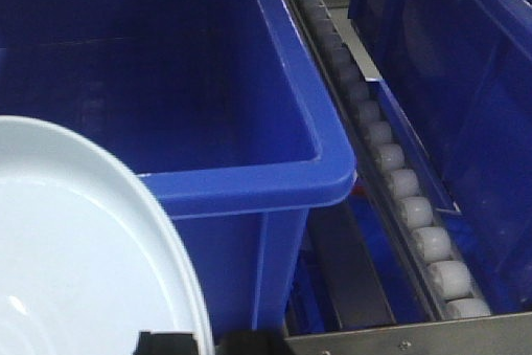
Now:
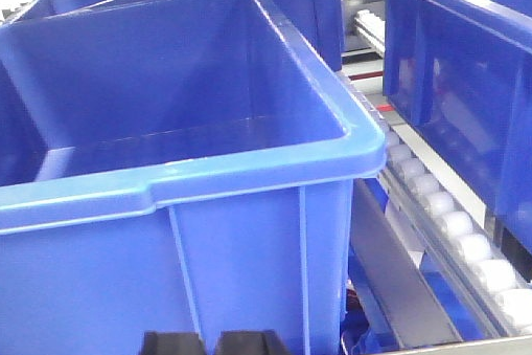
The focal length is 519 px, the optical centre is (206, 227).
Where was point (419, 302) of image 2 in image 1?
[362, 279]
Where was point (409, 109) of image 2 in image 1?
[373, 37]
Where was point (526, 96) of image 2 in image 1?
[494, 75]
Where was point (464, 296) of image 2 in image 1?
[401, 259]
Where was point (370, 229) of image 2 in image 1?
hidden
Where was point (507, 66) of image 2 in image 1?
[481, 36]
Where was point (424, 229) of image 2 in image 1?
[373, 182]
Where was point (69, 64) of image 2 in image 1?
out of view
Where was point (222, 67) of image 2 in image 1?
out of view
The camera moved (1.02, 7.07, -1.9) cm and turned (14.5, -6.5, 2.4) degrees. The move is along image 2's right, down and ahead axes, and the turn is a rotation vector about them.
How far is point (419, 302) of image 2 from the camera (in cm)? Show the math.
Same point in image 1: (362, 279)
Lens distortion: small
Without the rotation = (362, 279) rotated by (-14.5, 6.5, -2.4) degrees = (446, 415)
Shift in y = 415 - 302 = 113 px
Pixels from centre = 415 - 227 = 188 px
Depth = (focal length * move down - pixels from centre * move ahead) / shift = (519 * 7.07 - 188 * (-1.9)) / 113 = (3669.33 - (-357.2)) / 113 = 4026.53 / 113 = 35.6 cm
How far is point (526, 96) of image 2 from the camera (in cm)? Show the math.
Same point in image 1: (494, 75)
Lens distortion: small
Without the rotation = (494, 75) rotated by (-14.5, 6.5, -2.4) degrees = (557, 192)
Shift in y = 192 - 96 = 96 px
Pixels from centre = 192 - 227 = -35 px
Depth = (focal length * move down - pixels from centre * move ahead) / shift = (519 * 7.07 - (-35) * (-1.9)) / 96 = (3669.33 - 66.5) / 96 = 3602.83 / 96 = 37.5 cm
